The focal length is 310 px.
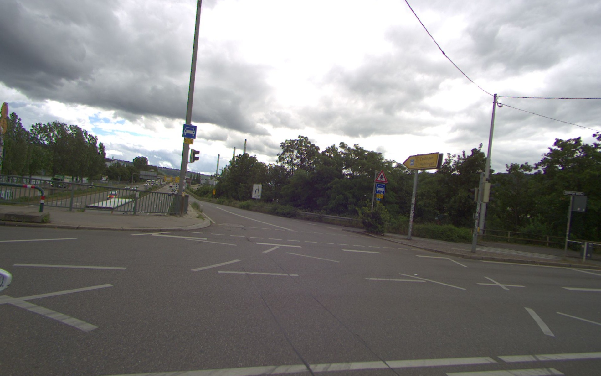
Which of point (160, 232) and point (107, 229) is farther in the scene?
point (160, 232)

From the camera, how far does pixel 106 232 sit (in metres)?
8.51

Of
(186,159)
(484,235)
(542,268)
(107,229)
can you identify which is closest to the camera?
(107,229)

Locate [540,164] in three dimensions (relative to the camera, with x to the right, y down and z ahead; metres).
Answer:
(21.21, -2.77, 27.41)

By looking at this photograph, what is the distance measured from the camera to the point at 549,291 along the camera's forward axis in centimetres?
743

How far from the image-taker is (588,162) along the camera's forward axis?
24056 mm

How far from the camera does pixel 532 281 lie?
8.65 m

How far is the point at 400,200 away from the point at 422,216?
276 centimetres

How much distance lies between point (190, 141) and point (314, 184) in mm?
21706

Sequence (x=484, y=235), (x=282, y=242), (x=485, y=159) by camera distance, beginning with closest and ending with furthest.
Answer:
(x=282, y=242), (x=484, y=235), (x=485, y=159)

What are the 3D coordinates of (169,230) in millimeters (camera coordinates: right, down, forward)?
(-4326, 1064, 10072)

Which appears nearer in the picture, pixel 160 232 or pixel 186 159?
pixel 160 232

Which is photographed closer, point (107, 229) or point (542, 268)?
point (107, 229)

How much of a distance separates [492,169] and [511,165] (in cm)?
529

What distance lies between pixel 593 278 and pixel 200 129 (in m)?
16.5

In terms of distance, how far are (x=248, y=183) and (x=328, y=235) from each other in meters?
58.5

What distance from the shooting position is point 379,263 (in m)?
8.67

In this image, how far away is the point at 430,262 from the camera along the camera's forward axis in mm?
10002

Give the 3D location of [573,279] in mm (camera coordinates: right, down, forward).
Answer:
(8678, 2565, 9869)

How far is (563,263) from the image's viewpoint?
1382cm

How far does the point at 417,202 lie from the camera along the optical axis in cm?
2798

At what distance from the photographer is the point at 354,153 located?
110 feet

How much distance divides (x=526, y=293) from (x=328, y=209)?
79.8ft
